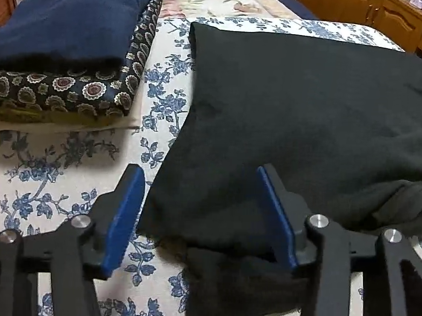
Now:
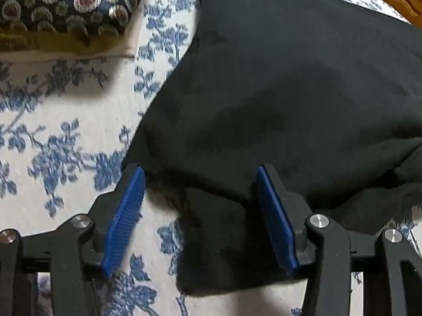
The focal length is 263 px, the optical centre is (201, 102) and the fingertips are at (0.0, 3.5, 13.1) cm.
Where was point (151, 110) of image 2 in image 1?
[158, 179]
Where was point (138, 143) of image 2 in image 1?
[147, 211]
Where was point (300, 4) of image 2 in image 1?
[292, 52]
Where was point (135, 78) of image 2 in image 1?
[142, 149]
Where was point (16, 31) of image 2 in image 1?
[31, 110]
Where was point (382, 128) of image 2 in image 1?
[365, 175]
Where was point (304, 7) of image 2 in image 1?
[295, 54]
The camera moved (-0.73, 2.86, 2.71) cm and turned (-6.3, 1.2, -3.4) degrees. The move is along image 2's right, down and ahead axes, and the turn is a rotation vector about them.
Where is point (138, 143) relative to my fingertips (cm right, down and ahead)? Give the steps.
In image 1: (147, 211)
Lens distortion: too large to triangulate
Depth by eye ≈ 13.6 cm
Right of the camera = (x − centre x) × depth ÷ focal length = (138 − 201) × 13.6 ÷ 263 = -3.3 cm
Down from the camera = (y − centre y) × depth ÷ focal length = (143 − 102) × 13.6 ÷ 263 = 2.1 cm
Offset = (right, down, depth) − fingertips = (-3.3, 2.1, 13.6) − (0.0, 3.5, 13.1) = (-3.3, -1.4, 0.5) cm
Between the fingers? maybe
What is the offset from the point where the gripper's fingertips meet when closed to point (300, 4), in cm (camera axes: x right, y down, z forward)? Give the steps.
In image 1: (292, 52)
Lens distortion: too large to triangulate
Depth by eye ≈ 29.1 cm
Right of the camera ≈ 12.3 cm
Down from the camera ≈ -12.0 cm
Offset = (right, down, depth) − fingertips = (12.3, -12.0, 29.1) − (0.0, 3.5, 13.1) = (12.3, -15.5, 16.0) cm
Between the fingers? no
